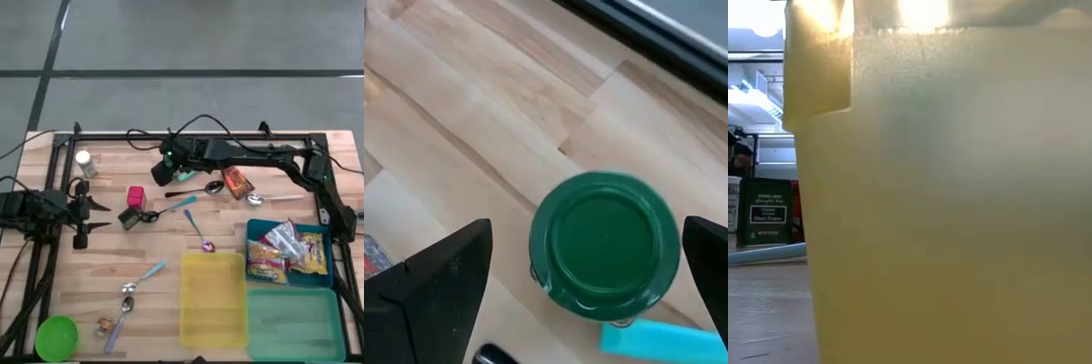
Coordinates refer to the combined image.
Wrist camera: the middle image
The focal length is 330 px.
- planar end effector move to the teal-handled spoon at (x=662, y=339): Right by 4 cm and down by 8 cm
